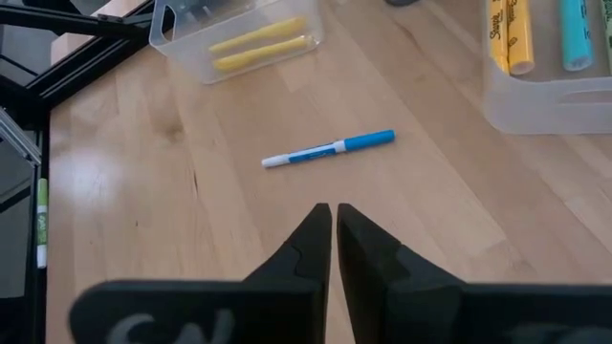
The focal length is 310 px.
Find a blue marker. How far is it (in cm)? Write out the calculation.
Location: (354, 143)
Edge pixels: (262, 164), (394, 134)
Size in the image = sqrt((394 - 262)^2 + (164 - 134)^2) = 135 px
Actual size ≈ 13.6 cm
Depth = focal length * actual size / size in the image = 310 * 13.6 / 135 = 31.2 cm
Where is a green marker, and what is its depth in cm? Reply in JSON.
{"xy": [43, 184], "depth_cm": 44.6}
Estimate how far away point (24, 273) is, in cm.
38.9
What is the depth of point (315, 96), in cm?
34.7
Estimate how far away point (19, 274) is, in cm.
39.2
